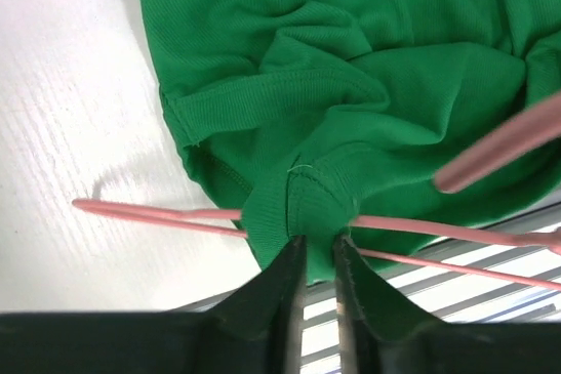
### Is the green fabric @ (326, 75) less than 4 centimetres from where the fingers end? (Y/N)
N

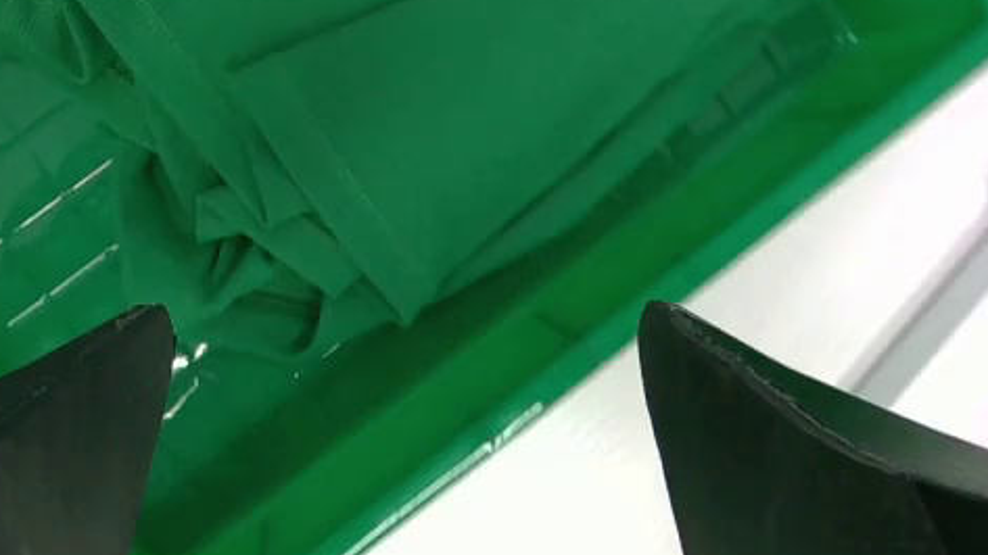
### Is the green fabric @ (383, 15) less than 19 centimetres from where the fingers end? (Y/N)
Y

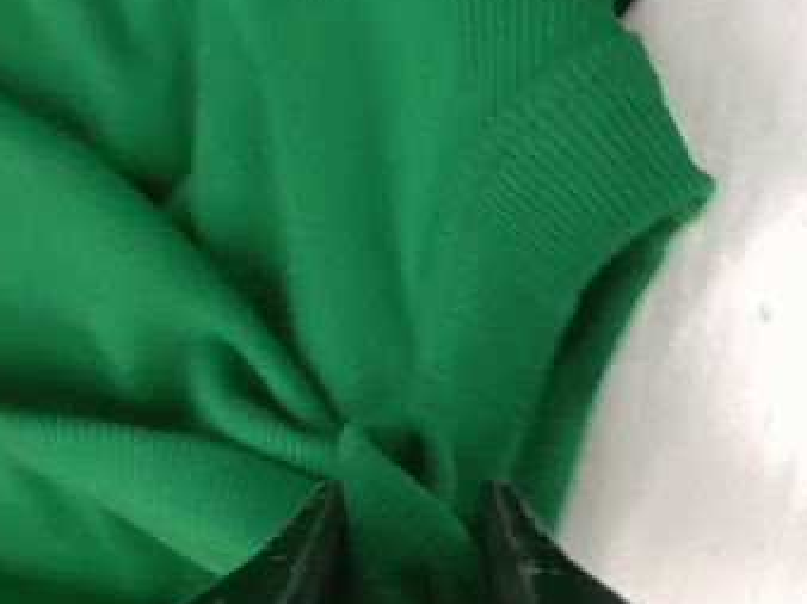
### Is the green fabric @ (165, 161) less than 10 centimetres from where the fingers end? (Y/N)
Y

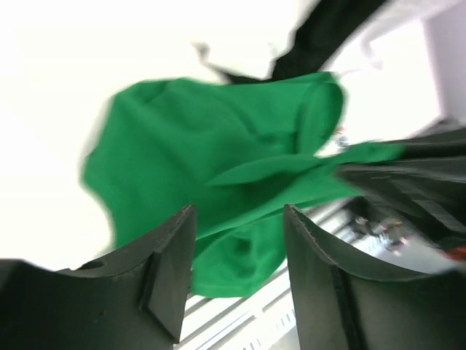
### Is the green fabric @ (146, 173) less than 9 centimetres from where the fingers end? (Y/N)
N

